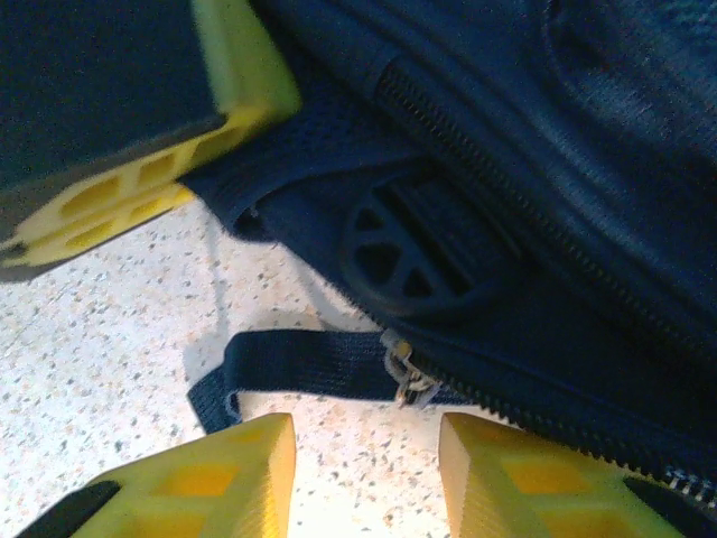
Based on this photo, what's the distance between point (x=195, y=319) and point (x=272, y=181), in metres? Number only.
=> 0.115
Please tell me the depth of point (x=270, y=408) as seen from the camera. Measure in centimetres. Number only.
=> 16.8
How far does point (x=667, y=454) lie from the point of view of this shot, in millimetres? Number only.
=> 66
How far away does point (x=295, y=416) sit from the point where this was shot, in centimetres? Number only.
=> 16.5
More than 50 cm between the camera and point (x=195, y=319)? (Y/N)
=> N
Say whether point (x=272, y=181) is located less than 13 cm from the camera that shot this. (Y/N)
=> Y
